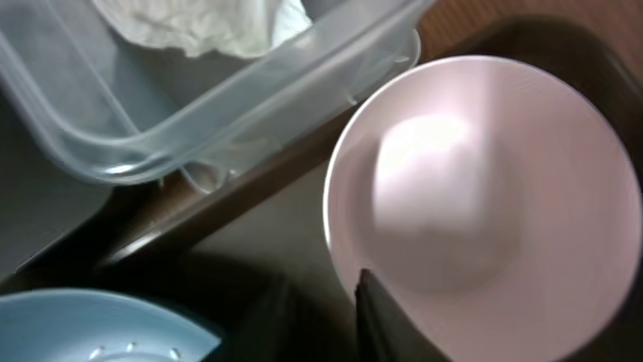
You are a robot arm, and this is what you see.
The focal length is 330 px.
What's the distance from my viewpoint to the small white bowl at (x=482, y=191)?
Its depth is about 15.3 centimeters.
What's the distance to pixel (x=434, y=297) from the camera position?
I'd say 14.4 centimeters.
Now find how far pixel (x=158, y=94) is from the small white bowl at (x=482, y=191).
That's roughly 17.0 centimeters.
What's the camera's distance to pixel (x=269, y=247)?
It's 17.0 centimeters away.
Is pixel (x=391, y=95) at less than 9 centimeters from the camera? Write 1 for yes and 0 for no.
0
